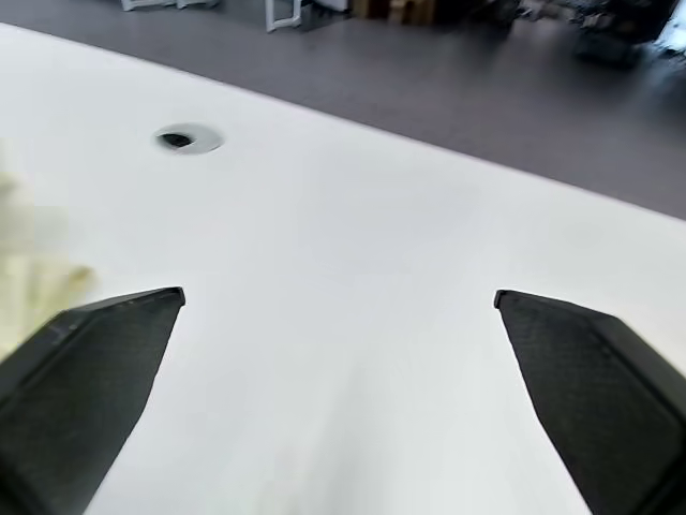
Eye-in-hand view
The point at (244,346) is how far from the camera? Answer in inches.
7.2 inches
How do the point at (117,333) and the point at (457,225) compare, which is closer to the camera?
the point at (117,333)
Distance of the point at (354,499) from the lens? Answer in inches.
5.6 inches
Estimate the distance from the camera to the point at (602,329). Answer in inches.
2.5 inches
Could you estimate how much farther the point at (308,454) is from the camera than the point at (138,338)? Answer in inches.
2.9 inches
